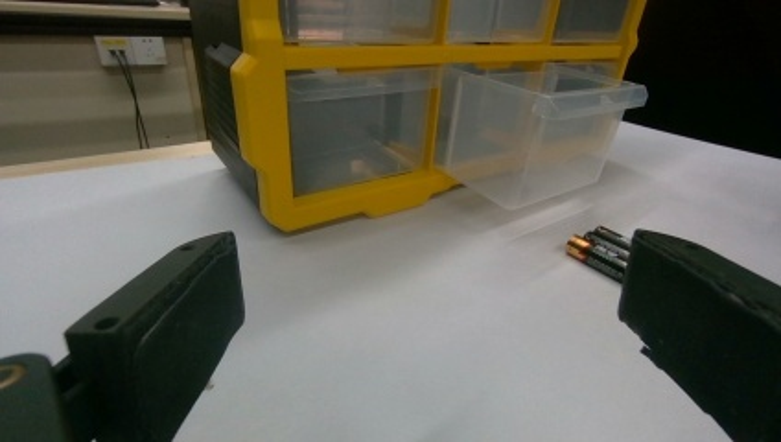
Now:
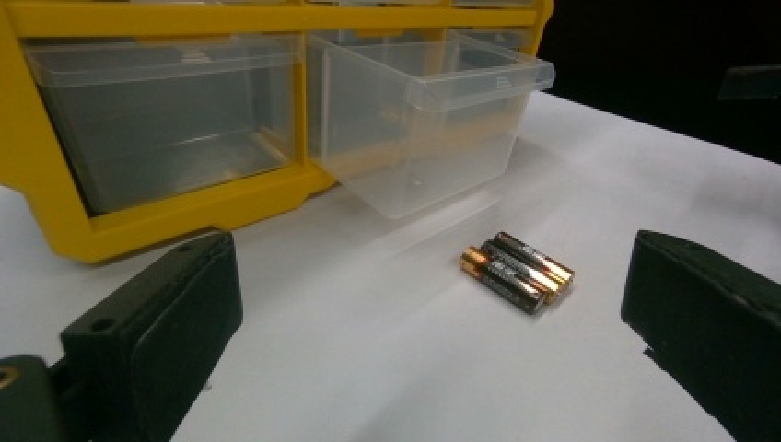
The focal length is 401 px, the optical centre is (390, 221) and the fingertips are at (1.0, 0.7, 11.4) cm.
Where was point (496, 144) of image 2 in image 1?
[590, 158]
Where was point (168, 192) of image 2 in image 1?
[335, 184]
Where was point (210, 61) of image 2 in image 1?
[382, 85]
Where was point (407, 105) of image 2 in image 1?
[534, 116]
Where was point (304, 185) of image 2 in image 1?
[429, 186]
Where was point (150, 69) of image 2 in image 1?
[345, 90]
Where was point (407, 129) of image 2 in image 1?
[531, 137]
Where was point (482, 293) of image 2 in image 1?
[586, 272]
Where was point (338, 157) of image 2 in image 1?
[461, 163]
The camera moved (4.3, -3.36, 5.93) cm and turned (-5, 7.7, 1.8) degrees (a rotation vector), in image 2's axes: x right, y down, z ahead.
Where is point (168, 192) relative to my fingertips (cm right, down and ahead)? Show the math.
Same point in image 1: (335, 184)
Lens distortion: small
With the camera's turn undone = (335, 184) rotated by (5, -7.7, -1.8) degrees = (276, 149)
Parallax in x = 276 - 168 = 108 px
Pixels from centre = 276 - 390 = -114 px
Depth = (focal length × move right - pixels from centre × move ahead) / parallax = (401 × 4.3 - (-114) × 5.93) / 108 = (1724.3 - (-676.02)) / 108 = 2400.32 / 108 = 22.2 cm
Right of the camera = (x - centre x) × depth / focal length = (168 - 390) × 22.2 / 401 = -12.3 cm
Down from the camera = (y - centre y) × depth / focal length = (192 - 221) × 22.2 / 401 = -1.6 cm
From the fingertips = (right, down, depth) - fingertips = (-12.3, -1.6, 22.2) - (1.0, 0.7, 11.4) = (-13.3, -2.3, 10.8) cm
Between the fingers? no
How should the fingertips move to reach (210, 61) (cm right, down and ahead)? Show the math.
Same point in image 1: (382, 85)
Lens distortion: small
With the camera's turn undone = (382, 85) rotated by (5, -7.7, -1.8) degrees = (321, 44)
Parallax in x = 321 - 210 = 111 px
Pixels from centre = 321 - 390 = -69 px
Depth = (focal length × move right - pixels from centre × move ahead) / parallax = (401 × 4.3 - (-69) × 5.93) / 111 = (1724.3 - (-409.17)) / 111 = 2133.47 / 111 = 19.2 cm
Right of the camera = (x - centre x) × depth / focal length = (210 - 390) × 19.2 / 401 = -8.6 cm
Down from the camera = (y - centre y) × depth / focal length = (61 - 221) × 19.2 / 401 = -7.7 cm
From the fingertips = (right, down, depth) - fingertips = (-8.6, -7.7, 19.2) - (1.0, 0.7, 11.4) = (-9.6, -8.4, 7.8) cm
Between the fingers? no
